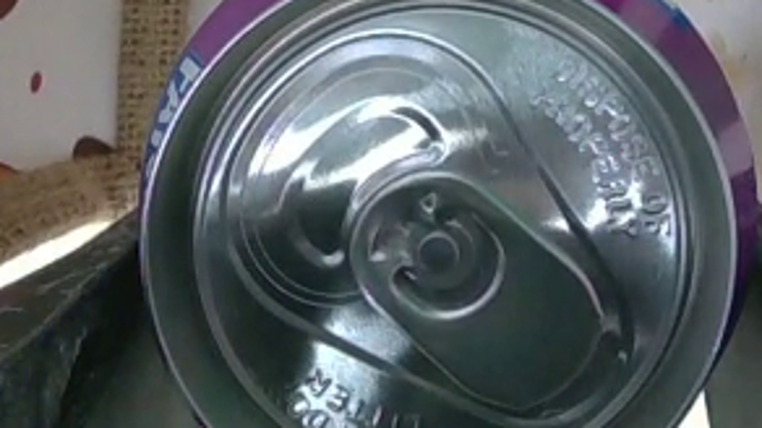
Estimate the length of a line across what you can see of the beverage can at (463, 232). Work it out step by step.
True size ≈ 6.0 cm
Opposite edges: (156, 129), (730, 321)
Size in pixels = √((730 - 156)² + (321 - 129)²) = 605 px
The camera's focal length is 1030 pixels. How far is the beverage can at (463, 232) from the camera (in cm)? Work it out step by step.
Distance from the camera = focal length · true size / size in pixels = 1030 · 6.0 / 605 = 10.2 cm
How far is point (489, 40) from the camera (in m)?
0.099
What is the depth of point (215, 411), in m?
0.100
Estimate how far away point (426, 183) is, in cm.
10.0
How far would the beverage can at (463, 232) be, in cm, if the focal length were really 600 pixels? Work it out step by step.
Distance from the camera = focal length · true size / size in pixels = 600 · 6.0 / 605 = 6.0 cm
